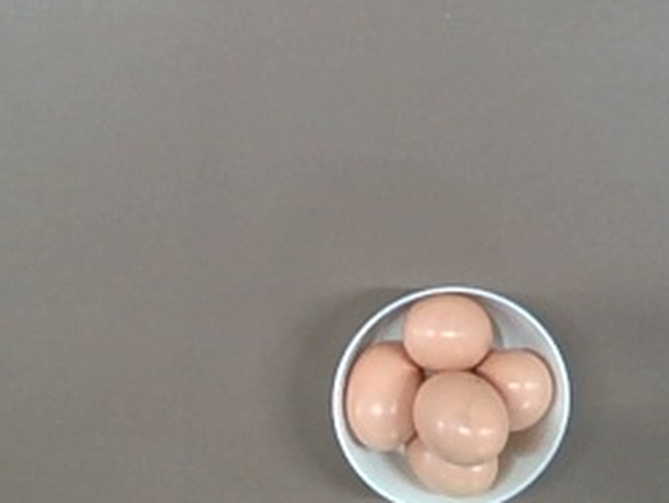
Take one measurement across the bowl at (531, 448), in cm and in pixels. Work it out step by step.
Physical span ≈ 12.1 cm
Edges: (333, 401), (568, 401)
Apparent span = 568 − 333 = 235 px
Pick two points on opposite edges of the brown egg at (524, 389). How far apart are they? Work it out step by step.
Physical span ≈ 3.8 cm
Edges: (501, 351), (541, 417)
Apparent span = √((541 − 501)² + (417 − 351)²) = 77 px
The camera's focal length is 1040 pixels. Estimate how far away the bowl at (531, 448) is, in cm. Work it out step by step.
Distance = focal length × physical span ÷ apparent span = 1040 × 12.1 ÷ 235 = 53.5 cm
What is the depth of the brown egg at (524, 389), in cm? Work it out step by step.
Distance = focal length × physical span ÷ apparent span = 1040 × 3.8 ÷ 77 = 51.3 cm
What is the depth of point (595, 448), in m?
0.57
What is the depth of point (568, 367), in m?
0.56
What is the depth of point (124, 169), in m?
0.55
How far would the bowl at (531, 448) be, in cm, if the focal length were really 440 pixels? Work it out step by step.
Distance = focal length × physical span ÷ apparent span = 440 × 12.1 ÷ 235 = 22.7 cm
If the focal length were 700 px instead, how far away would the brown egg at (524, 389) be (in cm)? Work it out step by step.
Distance = focal length × physical span ÷ apparent span = 700 × 3.8 ÷ 77 = 34.5 cm
